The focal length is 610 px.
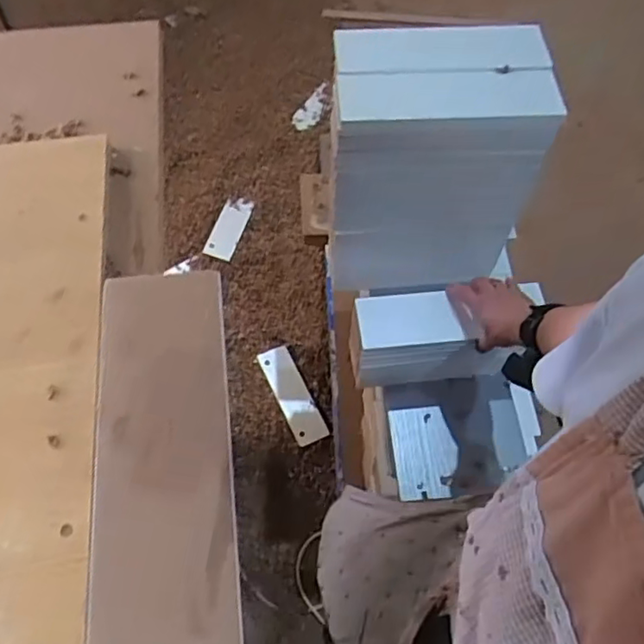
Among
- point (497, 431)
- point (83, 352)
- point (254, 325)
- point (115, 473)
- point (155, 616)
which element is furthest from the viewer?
point (254, 325)

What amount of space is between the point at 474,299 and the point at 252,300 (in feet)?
3.439

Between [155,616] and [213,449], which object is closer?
[155,616]

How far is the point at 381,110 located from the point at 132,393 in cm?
52.3

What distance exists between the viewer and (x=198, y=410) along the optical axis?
46.0 centimetres

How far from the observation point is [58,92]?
67.2 centimetres

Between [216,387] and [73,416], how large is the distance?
0.352 feet

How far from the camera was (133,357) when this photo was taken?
1.565 feet

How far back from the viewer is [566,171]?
1571mm

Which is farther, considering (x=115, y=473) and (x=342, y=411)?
(x=342, y=411)

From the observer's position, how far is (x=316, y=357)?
67.72 inches

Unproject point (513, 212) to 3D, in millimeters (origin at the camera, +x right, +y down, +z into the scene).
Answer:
(295, -168, 937)

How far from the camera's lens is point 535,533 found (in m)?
0.289

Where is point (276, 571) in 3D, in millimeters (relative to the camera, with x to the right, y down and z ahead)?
(-108, 594, 1448)

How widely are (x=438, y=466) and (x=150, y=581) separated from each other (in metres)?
0.597

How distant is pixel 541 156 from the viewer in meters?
0.840

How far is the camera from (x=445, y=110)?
806 mm

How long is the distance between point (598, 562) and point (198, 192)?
1827 mm

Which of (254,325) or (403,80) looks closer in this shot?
(403,80)

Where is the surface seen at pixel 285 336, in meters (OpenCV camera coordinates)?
(-0.106, 0.041, 1.760)

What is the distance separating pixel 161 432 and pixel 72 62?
454 mm

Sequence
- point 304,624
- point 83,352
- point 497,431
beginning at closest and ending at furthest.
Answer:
point 83,352
point 497,431
point 304,624

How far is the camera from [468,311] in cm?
84.6
